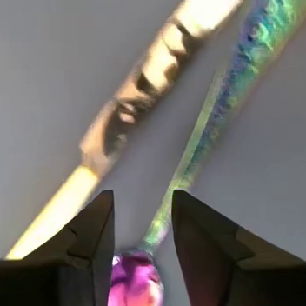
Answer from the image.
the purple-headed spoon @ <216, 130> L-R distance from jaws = right 3.3 cm
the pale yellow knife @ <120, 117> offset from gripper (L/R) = left 1.0 cm
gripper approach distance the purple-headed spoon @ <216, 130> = 2.7 cm
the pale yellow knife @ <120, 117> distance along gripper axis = 3.9 cm
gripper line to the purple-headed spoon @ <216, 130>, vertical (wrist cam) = up 2.2 cm
